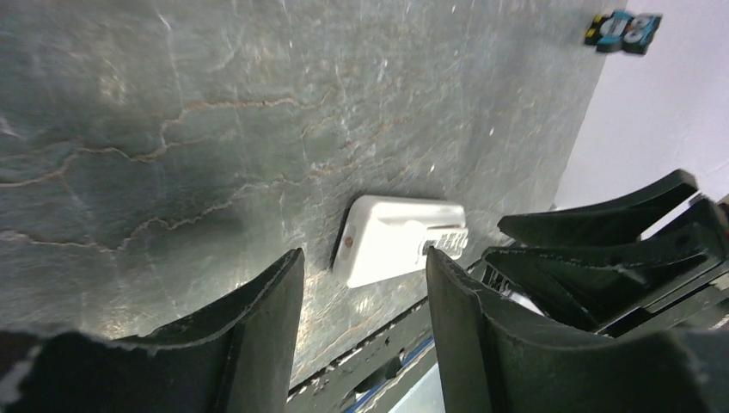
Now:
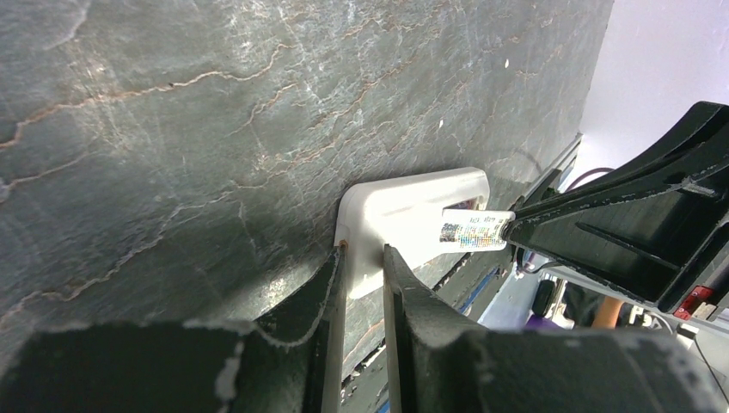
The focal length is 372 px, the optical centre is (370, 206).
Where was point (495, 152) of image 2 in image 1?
[474, 203]
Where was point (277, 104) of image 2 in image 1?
[321, 128]
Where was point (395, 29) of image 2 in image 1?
[408, 91]
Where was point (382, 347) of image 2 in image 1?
[356, 350]
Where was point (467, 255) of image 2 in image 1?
hidden
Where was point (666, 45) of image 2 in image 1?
[632, 141]
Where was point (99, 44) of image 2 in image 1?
[234, 72]
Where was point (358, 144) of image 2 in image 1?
[368, 170]
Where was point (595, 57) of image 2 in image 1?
[572, 140]
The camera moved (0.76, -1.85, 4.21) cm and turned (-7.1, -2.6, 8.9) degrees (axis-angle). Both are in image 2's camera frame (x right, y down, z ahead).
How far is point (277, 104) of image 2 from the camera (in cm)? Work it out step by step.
In image 1: (321, 128)
Lens distortion: small
Corrected for the turn = (321, 128) rotated by (7.1, 2.6, -8.9) degrees = (321, 87)
Disparity in x = 321 - 277 = 44 px
Pixels from centre = 321 - 370 = -49 px
Depth = (focal length × move right - pixels from centre × move ahead) / disparity = (372 × 0.76 - (-49) × 4.21) / 44 = (282.72 - (-206.29)) / 44 = 489.01 / 44 = 11.1 cm
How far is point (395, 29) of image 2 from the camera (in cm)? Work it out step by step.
In image 1: (408, 91)
Lens distortion: small
Corrected for the turn = (408, 91) rotated by (7.1, 2.6, -8.9) degrees = (404, 31)
Disparity in x = 404 - 395 = 9 px, too small to triangulate
Depth ≈ 14.6 cm
